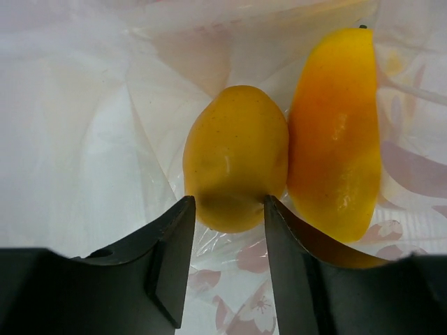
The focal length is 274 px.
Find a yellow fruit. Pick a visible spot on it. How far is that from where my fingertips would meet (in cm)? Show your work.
Where the fingertips would meet: at (228, 203), depth: about 14.9 cm
Yellow fruit: at (234, 153), depth: about 13.5 cm
Forward = object depth - fingertip depth = 13.5 - 14.9 = -1.4 cm
Right of the fingertips: about 0.3 cm
Down from the fingertips: about -2.6 cm
Distance = sqrt(forward^2 + right^2 + down^2) = sqrt((-1.4)^2 + 0.3^2 + (-2.6)^2) = 3.0 cm
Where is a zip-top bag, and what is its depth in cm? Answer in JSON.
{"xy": [83, 140], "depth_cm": 23.8}
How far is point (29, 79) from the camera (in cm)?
25.3
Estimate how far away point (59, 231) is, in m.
0.24
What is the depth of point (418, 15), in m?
0.18
